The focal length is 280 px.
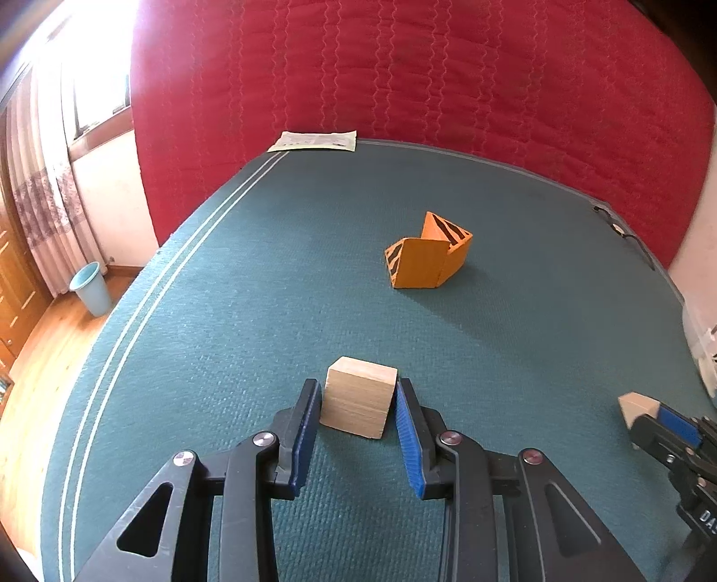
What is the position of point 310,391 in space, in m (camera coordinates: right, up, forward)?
(-0.021, -0.032, 0.111)

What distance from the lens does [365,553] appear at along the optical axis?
0.08 metres

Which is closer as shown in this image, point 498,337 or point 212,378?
point 212,378

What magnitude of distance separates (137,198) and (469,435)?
1.46m

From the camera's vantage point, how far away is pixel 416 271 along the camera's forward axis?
171mm

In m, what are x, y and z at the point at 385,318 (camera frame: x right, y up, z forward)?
(0.015, -0.002, 0.165)

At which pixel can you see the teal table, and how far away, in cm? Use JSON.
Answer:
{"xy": [224, 314], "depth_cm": 16.1}

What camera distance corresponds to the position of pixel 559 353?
153 millimetres

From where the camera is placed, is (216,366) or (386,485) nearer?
(386,485)

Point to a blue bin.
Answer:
[89,288]

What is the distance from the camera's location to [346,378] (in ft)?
0.38

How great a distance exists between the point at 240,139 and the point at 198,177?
15.2cm

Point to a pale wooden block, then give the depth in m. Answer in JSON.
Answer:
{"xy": [358, 400], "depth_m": 0.116}

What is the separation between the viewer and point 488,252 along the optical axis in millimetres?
222

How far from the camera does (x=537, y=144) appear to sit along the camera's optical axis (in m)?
0.41

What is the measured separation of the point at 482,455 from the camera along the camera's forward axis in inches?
2.75

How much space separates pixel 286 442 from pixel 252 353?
7.8 centimetres

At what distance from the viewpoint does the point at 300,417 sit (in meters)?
0.09

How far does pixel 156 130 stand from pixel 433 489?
0.80m

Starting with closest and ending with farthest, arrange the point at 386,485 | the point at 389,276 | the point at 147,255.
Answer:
the point at 386,485 → the point at 389,276 → the point at 147,255
